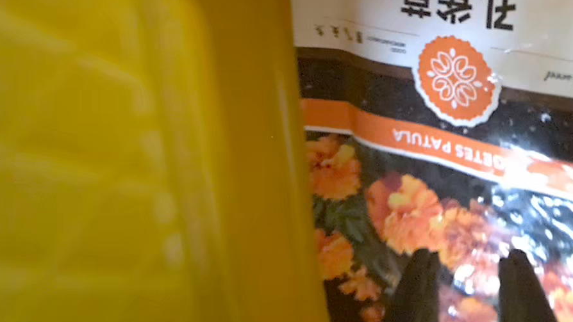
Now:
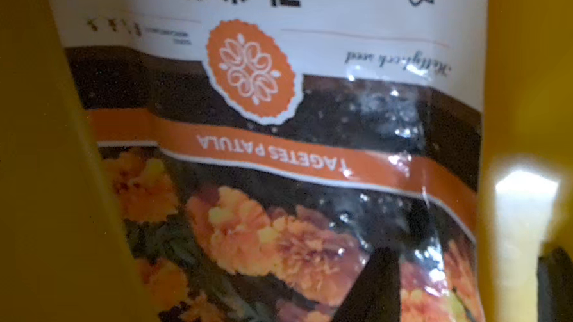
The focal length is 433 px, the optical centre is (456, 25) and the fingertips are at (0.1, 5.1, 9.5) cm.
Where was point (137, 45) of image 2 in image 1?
[355, 50]
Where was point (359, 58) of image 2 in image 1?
[557, 77]
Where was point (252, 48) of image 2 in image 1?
[460, 61]
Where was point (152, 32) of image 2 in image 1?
[373, 41]
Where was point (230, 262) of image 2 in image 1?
[399, 243]
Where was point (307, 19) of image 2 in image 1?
[515, 41]
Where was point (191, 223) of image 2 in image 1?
[369, 204]
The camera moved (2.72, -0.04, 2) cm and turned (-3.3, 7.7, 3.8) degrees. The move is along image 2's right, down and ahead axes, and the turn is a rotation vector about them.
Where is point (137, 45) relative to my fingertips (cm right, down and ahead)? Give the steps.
Same point in image 1: (355, 50)
Lens distortion: small
Without the rotation = (355, 50) rotated by (3.3, -7.7, -3.8) degrees = (293, 34)
Parallax in x = 293 - 137 = 156 px
Pixels from centre = 293 - 456 = -163 px
Depth = (focal length * move right - pixels from centre * move ahead) / parallax = (433 * 2.72 - (-163) * 2) / 156 = (1177.76 - (-326)) / 156 = 1503.76 / 156 = 9.6 cm
Right of the camera = (x - centre x) * depth / focal length = (137 - 456) * 9.6 / 433 = -7.1 cm
Down from the camera = (y - centre y) * depth / focal length = (45 - 25) * 9.6 / 433 = 0.4 cm
Offset = (right, down, depth) - fingertips = (-7.1, 0.4, 9.6) - (0.1, 5.1, 9.5) = (-7.2, -4.7, 0.1) cm
Would the fingertips close on that exact spot? no
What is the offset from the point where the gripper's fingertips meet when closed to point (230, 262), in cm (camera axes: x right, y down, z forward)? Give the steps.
Same point in image 1: (399, 243)
Lens distortion: small
Without the rotation = (399, 243) rotated by (3.3, -7.7, -3.8) degrees = (355, 223)
Parallax in x = 355 - 230 = 125 px
Pixels from centre = 355 - 456 = -101 px
Depth = (focal length * move right - pixels from centre * move ahead) / parallax = (433 * 2.72 - (-101) * 2) / 125 = (1177.76 - (-202)) / 125 = 1379.76 / 125 = 11.0 cm
Right of the camera: about -5.8 cm
Down from the camera: about 5.6 cm
Offset = (right, down, depth) - fingertips = (-5.8, 5.6, 11.0) - (0.1, 5.1, 9.5) = (-5.9, 0.5, 1.5) cm
Would the fingertips close on that exact spot? no
